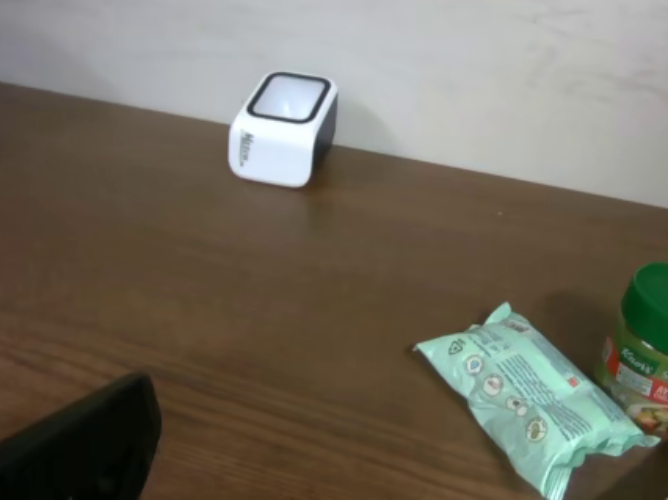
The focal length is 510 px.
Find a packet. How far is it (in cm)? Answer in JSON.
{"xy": [546, 414], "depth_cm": 26.4}
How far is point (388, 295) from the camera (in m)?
0.397
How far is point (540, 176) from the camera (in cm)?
61.7
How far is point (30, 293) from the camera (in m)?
0.352
